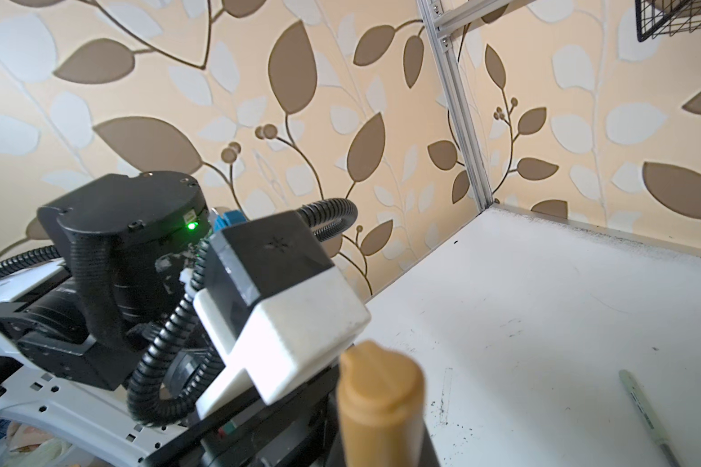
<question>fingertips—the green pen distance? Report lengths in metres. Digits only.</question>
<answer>0.397</answer>
